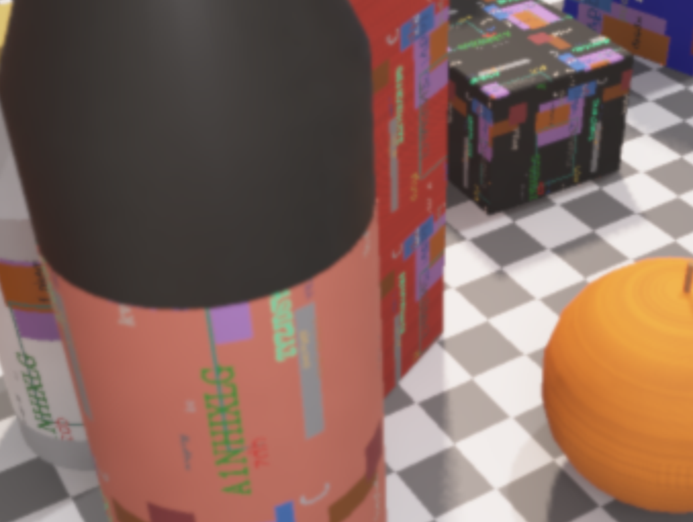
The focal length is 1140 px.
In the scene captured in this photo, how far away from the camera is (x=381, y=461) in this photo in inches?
11.56

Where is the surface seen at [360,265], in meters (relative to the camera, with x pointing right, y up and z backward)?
(0.003, -0.001, -0.246)

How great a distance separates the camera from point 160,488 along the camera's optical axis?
0.260m

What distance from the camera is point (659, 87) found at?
600 millimetres

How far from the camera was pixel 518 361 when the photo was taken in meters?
0.433

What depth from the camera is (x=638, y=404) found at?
12.91 inches

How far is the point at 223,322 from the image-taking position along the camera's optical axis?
0.228 meters

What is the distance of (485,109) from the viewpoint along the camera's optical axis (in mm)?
483

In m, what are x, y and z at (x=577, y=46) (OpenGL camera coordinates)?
(0.103, 0.096, -0.508)

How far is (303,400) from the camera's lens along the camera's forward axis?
0.249 metres

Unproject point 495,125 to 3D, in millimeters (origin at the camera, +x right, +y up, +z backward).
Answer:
(63, 57, -483)

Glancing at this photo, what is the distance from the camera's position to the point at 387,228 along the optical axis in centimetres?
37.8
